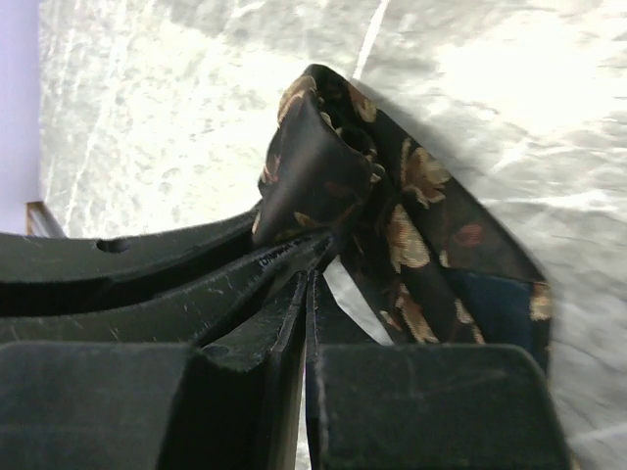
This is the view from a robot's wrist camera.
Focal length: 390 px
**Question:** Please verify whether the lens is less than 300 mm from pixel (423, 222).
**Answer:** Yes.

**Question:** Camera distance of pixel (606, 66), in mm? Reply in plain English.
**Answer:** Along the camera's viewing axis, pixel (606, 66) is 129 mm out.

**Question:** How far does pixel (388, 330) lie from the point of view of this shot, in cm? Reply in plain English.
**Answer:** Pixel (388, 330) is at a depth of 19.0 cm.

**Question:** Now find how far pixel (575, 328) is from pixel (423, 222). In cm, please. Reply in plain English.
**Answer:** In the real scene, pixel (423, 222) and pixel (575, 328) are separated by 7.2 cm, point to point.

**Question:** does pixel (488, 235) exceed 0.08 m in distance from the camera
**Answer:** Yes.

